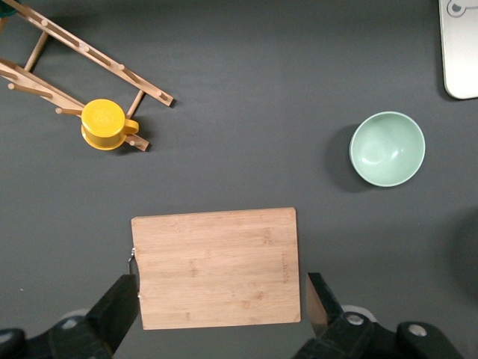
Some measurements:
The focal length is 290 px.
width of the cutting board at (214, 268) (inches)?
My estimate is 12.8 inches.
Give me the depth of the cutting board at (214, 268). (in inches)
Roughly 23.2 inches.
